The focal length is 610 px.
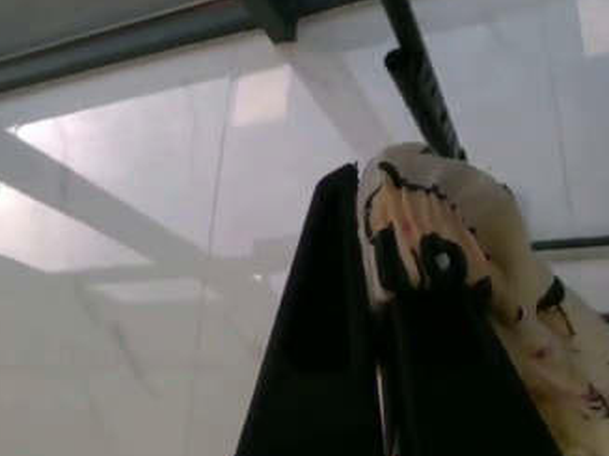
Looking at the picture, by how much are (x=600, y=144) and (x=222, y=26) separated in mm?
959

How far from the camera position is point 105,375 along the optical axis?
4.408 ft

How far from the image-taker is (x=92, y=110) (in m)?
1.65

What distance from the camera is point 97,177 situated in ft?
5.13

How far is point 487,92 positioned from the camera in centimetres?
121.1

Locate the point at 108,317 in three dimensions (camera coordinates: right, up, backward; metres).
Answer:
(-0.449, -0.203, -1.396)

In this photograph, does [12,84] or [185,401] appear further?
[12,84]

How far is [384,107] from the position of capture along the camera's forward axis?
1304mm

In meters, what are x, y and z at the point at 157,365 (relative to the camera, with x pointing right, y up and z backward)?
(-0.315, -0.291, -1.300)

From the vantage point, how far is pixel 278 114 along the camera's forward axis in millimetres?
1412

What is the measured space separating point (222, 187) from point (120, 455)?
0.60 metres

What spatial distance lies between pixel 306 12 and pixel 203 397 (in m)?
0.94

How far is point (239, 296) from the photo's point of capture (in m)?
1.28

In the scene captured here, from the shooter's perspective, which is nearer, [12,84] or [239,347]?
[239,347]

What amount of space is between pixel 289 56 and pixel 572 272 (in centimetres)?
81.2

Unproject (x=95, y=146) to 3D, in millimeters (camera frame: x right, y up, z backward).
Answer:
(-558, 218, -1603)

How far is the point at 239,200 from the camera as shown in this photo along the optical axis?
1.37 meters

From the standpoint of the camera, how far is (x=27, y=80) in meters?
1.78

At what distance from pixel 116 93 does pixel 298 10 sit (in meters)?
0.55

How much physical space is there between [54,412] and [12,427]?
12.4 centimetres
